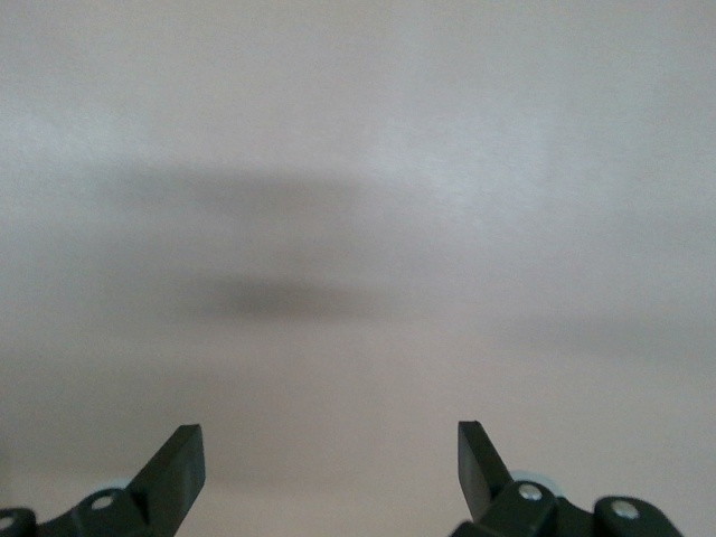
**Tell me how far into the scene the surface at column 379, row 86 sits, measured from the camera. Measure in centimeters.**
~33.7 centimeters

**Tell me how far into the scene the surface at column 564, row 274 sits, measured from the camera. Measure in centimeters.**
~36.5 centimeters

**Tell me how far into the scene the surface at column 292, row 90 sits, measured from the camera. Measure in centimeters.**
~34.0 centimeters

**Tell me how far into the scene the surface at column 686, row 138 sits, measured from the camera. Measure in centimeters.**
~33.9 centimeters

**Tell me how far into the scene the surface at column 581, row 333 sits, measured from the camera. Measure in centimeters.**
~37.5 centimeters

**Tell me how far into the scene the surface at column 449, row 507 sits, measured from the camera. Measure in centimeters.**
~41.5 centimeters

